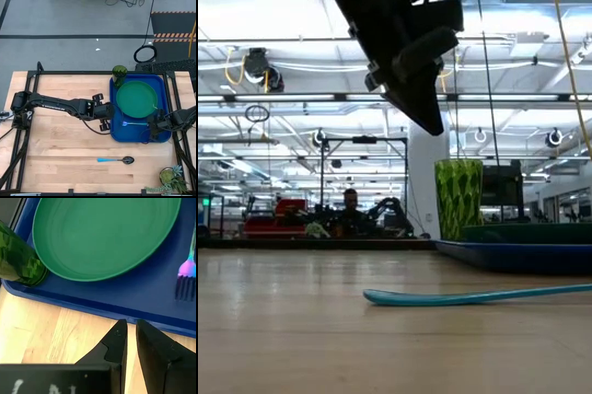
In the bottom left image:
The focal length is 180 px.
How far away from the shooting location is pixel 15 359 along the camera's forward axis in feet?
1.03

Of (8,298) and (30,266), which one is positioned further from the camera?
(8,298)

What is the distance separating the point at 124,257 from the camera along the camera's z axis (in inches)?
10.64

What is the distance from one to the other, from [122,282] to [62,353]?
14.5cm

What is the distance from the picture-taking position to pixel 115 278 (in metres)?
0.28

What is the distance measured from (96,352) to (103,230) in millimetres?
272

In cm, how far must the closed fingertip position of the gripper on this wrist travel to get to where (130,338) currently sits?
14.4

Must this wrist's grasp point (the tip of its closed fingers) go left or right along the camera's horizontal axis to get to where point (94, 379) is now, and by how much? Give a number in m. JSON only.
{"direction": "left", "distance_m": 0.022}

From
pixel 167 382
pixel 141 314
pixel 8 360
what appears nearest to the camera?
pixel 167 382

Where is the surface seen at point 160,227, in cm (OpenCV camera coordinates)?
(9.0, -9.9, 24.7)

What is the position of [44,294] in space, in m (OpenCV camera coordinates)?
(-0.091, -0.003, 0.314)

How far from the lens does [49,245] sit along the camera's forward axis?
32.3 cm

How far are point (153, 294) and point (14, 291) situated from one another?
24.1 cm

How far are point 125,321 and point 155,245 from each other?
0.18m

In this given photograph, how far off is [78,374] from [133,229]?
27.6 cm

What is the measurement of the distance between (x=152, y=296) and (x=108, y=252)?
4.01 inches

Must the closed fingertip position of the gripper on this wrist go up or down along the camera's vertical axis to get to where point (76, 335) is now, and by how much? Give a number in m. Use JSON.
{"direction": "down", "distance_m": 0.042}

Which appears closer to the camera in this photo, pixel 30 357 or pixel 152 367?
pixel 152 367

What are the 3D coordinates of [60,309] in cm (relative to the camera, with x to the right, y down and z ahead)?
(-6.2, 2.4, 30.6)

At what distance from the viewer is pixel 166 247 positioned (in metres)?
0.25

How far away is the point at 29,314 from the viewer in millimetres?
329

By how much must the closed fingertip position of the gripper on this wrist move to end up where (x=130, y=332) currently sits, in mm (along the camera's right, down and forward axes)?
(25, 32, 139)

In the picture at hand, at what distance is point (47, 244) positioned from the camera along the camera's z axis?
12.70 inches

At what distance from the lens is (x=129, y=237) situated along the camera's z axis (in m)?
0.28

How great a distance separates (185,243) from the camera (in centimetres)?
24.4

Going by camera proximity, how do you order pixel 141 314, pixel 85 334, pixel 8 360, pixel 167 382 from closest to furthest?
pixel 167 382 < pixel 141 314 < pixel 85 334 < pixel 8 360

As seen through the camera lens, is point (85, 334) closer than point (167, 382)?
No
